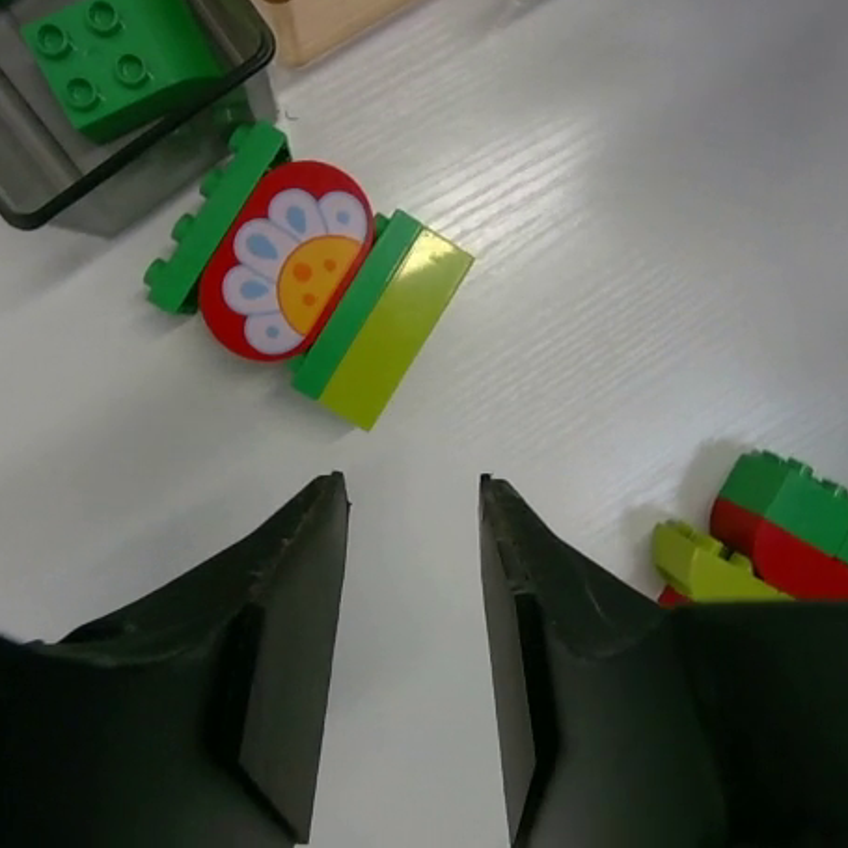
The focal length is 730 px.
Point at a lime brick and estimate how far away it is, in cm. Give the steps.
Position in the image: (422, 289)
Opposite edges: (342, 417), (450, 242)
Size in pixels = √((450 − 342)² + (417 − 242)²) = 206 px
True size ≈ 6.3 cm
Depth = focal length × true size / size in pixels = 730 × 6.3 / 206 = 22.3 cm
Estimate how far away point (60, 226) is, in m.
0.192
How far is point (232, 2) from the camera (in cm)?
18.1
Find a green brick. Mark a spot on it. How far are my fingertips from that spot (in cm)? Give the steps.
Where the fingertips would meet: at (409, 492), depth ≈ 14.9 cm
Green brick: at (127, 56), depth ≈ 21.3 cm
Forward = object depth − fingertip depth = 21.3 − 14.9 = 6.4 cm
Right of the fingertips ≈ -8.6 cm
Down from the fingertips ≈ -12.0 cm
Straight-line distance = √(forward² + right² + down²) = √(6.4² + (-8.6)² + (-12.0)²) = 16.1 cm
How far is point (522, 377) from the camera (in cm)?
26.2
